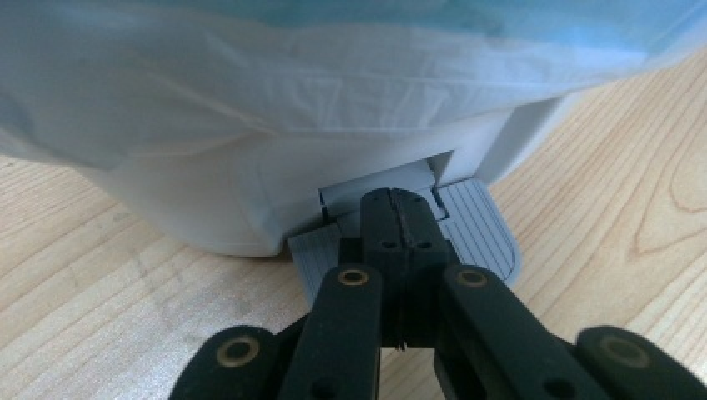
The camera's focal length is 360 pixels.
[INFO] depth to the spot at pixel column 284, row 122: 41 mm
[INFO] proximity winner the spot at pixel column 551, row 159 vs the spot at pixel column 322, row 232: The spot at pixel column 322, row 232
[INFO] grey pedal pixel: column 479, row 225
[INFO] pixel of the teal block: Not in view
